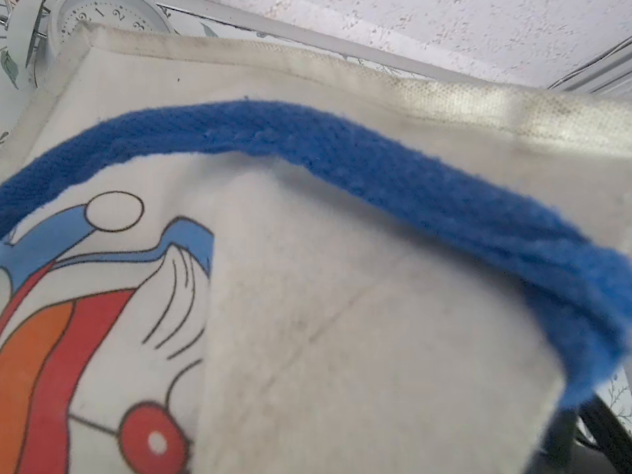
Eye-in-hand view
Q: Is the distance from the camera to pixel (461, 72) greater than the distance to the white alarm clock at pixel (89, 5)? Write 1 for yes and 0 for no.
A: 1
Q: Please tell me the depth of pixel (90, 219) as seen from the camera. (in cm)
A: I'd say 13.5 centimetres.
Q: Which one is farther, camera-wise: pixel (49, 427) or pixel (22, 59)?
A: My answer is pixel (22, 59).
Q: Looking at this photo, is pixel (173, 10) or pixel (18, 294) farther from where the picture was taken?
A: I'd go with pixel (173, 10).
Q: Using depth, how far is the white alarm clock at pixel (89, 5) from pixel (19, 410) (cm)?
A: My estimate is 31.3 centimetres.
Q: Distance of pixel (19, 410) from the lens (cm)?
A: 10.8 centimetres from the camera.
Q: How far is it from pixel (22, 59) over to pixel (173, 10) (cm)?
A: Roughly 16.2 centimetres.
